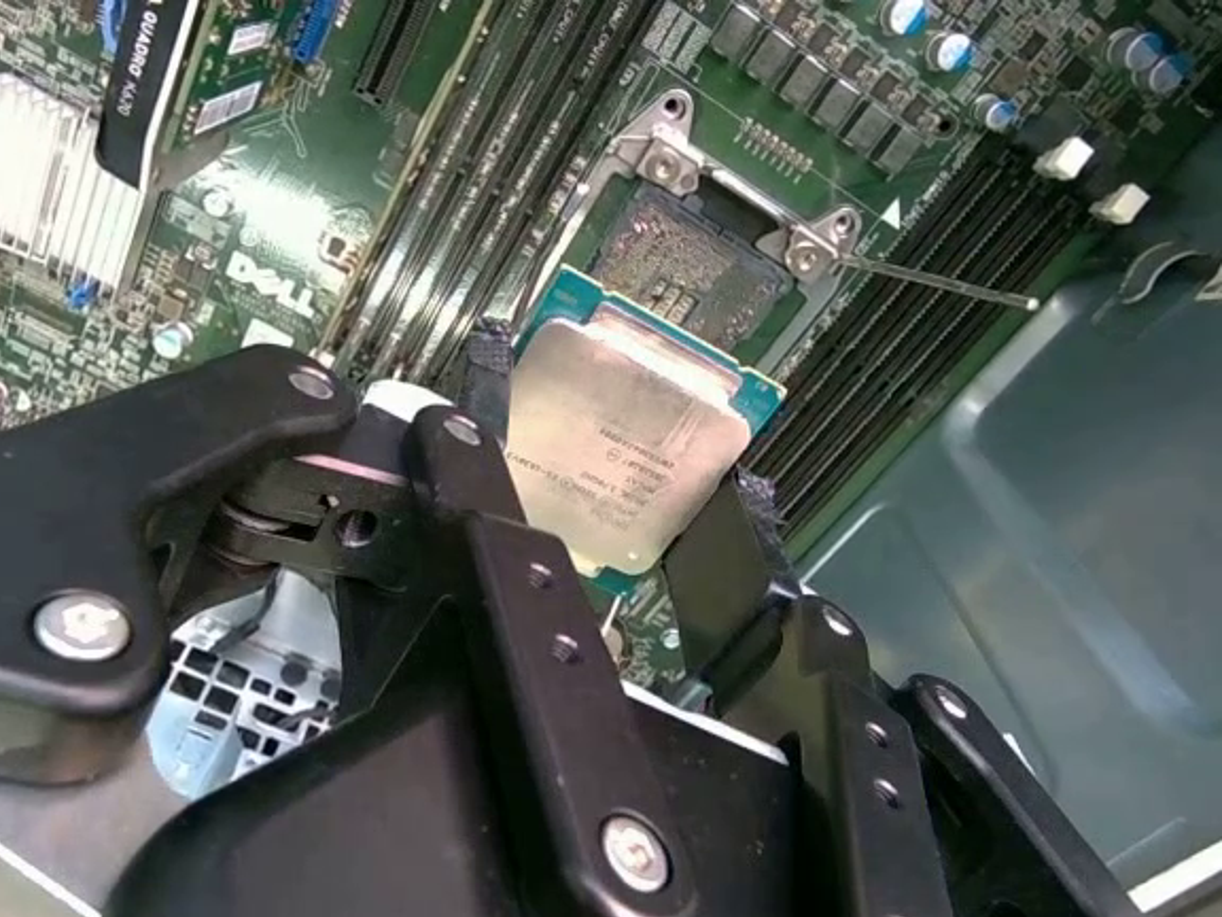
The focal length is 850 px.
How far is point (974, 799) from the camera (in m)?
0.100
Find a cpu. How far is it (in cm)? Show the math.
Position in the image: (637, 414)
Endpoints: (513, 366), (709, 496)
Span in pixels = sqrt((709 - 513)^2 + (496 - 366)^2) = 235 px
Actual span: about 4.2 cm
Depth = focal length * actual span / span in pixels = 850 * 4.2 / 235 = 15.2 cm
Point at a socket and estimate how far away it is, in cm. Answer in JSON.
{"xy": [703, 253], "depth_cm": 23.0}
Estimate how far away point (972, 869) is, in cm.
9.8
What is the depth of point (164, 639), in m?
0.065
